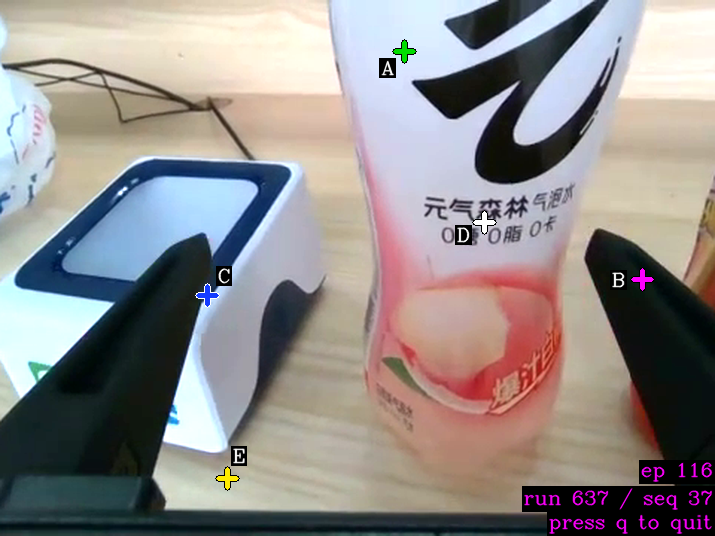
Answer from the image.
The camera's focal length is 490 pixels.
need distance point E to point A 6.0 inches
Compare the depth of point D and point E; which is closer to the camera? Point D
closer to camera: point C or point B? Point B
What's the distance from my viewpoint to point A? 3.4 inches
